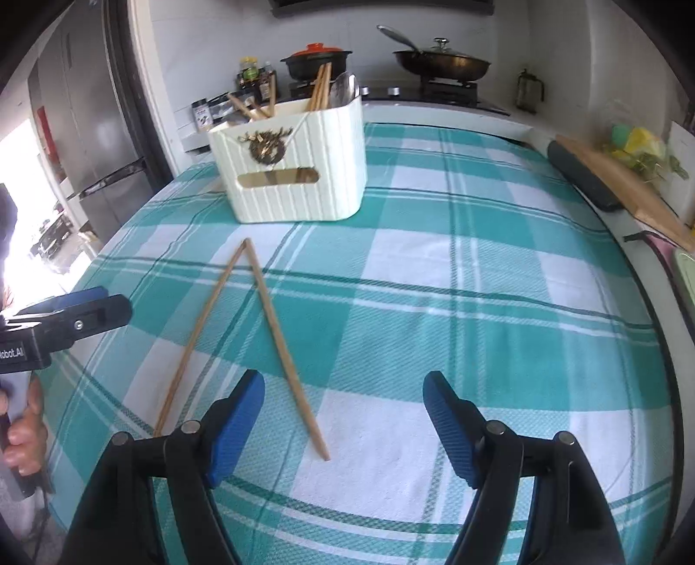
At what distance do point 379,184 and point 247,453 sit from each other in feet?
1.12

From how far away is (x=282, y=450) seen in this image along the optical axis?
0.14m

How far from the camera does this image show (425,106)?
0.50 meters

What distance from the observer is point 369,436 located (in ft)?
0.48

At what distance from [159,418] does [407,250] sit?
260 millimetres

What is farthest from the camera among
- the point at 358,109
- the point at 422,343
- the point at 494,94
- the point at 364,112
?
the point at 494,94

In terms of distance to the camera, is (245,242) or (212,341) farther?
(245,242)

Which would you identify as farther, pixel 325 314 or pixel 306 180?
pixel 306 180

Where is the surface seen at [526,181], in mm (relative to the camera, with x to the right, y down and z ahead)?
(307, -199, 335)

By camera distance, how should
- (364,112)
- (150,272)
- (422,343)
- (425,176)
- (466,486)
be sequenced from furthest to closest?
(364,112) → (425,176) → (150,272) → (422,343) → (466,486)

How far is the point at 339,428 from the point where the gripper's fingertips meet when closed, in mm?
47

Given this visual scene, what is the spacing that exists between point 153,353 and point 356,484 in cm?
20.4

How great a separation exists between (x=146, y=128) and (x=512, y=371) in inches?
40.60

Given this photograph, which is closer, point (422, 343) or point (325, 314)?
point (422, 343)

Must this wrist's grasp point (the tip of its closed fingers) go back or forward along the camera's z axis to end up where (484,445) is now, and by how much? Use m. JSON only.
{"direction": "back", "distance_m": 0.063}

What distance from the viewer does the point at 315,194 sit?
26.4 centimetres

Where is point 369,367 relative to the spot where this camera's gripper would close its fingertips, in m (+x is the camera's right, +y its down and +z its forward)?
(0.017, 0.009, 0.046)

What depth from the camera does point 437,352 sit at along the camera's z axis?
17.6 centimetres

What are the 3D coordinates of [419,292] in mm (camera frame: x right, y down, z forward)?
(63, -6, 212)

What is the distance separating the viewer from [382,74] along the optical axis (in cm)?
83.0

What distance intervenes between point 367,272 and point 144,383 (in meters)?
0.22

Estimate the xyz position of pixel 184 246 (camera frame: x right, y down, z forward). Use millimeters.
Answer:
(-206, -71, 301)

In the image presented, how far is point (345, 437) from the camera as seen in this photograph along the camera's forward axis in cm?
14.6

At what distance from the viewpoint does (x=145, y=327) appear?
0.717ft

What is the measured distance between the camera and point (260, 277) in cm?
23.9

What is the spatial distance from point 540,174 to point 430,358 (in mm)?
459

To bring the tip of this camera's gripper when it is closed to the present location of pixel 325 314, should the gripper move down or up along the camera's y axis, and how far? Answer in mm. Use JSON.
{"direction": "up", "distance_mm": 26}
